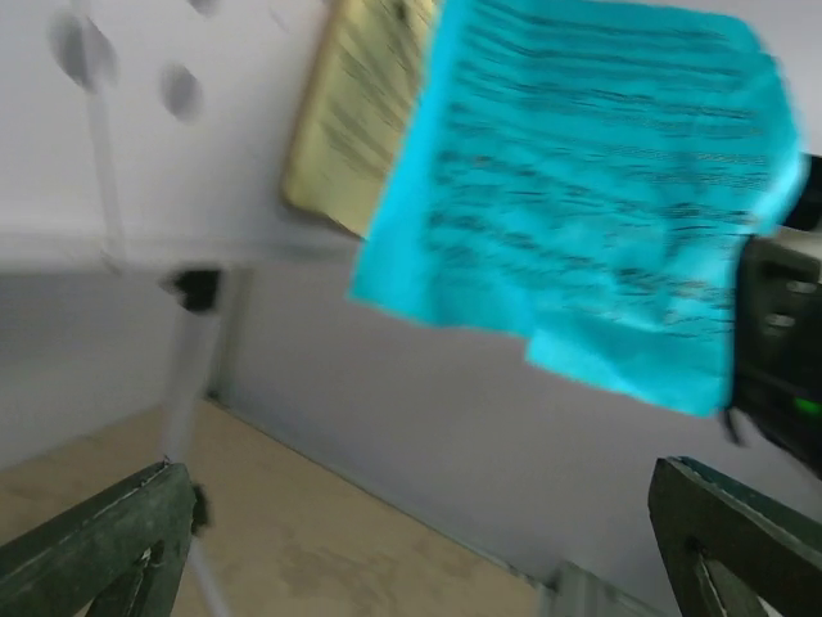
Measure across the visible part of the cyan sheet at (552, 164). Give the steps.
Actual size ≈ 17.2 cm
Endpoints: (414, 118), (761, 234)
Size in the image = √((761 - 414)² + (234 - 118)²) = 366 px
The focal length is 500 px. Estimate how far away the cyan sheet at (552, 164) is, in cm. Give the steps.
Distance = focal length × actual size / size in the image = 500 × 17.2 / 366 = 23.5 cm
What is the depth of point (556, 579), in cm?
82.0
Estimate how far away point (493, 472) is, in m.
0.841
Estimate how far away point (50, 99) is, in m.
0.159
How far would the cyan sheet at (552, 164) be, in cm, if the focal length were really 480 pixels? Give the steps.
Distance = focal length × actual size / size in the image = 480 × 17.2 / 366 = 22.6 cm
